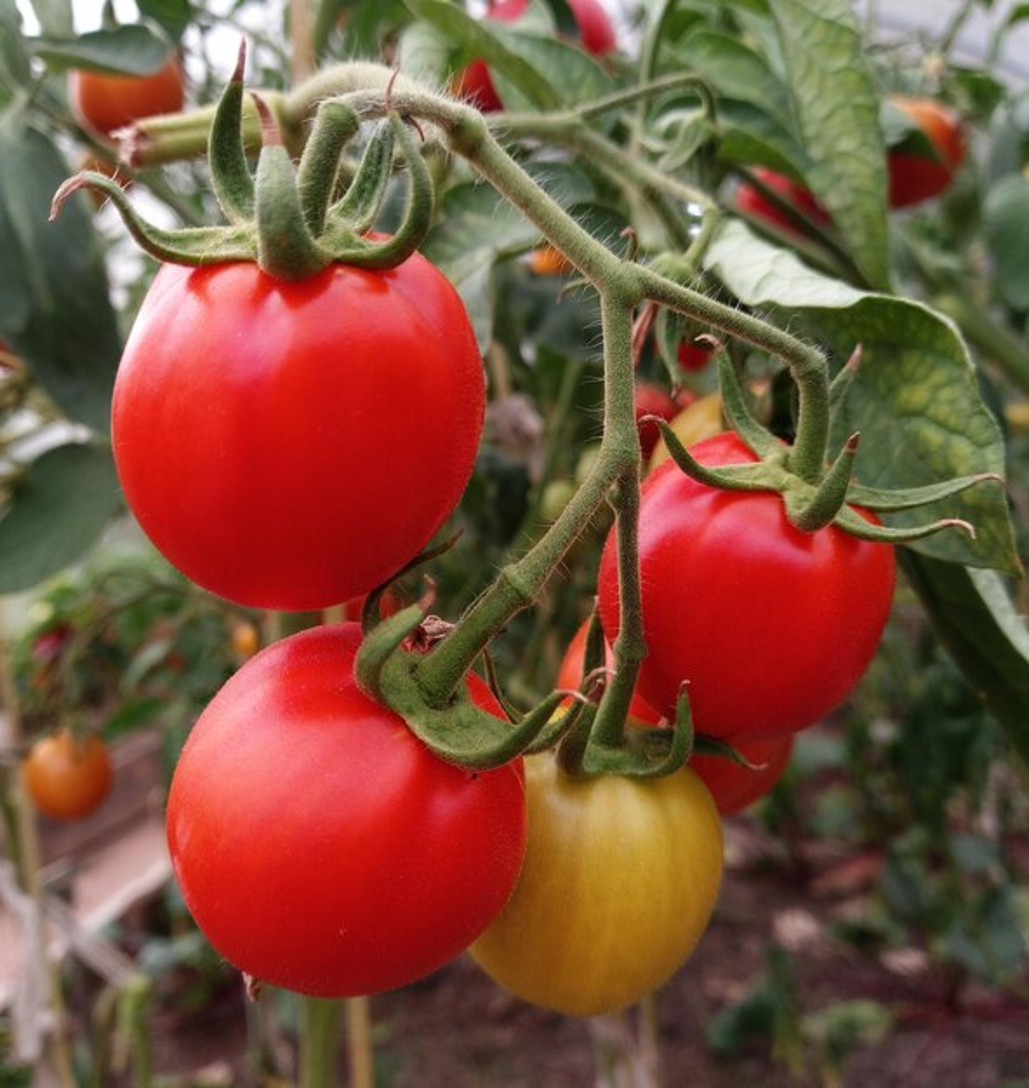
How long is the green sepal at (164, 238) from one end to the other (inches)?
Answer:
Roughly 1.1 in.
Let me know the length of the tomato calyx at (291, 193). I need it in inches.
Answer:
Roughly 2.0 in.
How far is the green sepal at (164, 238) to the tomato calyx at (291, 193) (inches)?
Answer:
Roughly 0.9 in.
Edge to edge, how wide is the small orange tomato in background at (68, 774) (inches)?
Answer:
Roughly 1.7 in.
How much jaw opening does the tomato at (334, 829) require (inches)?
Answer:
Roughly 1.9 in.
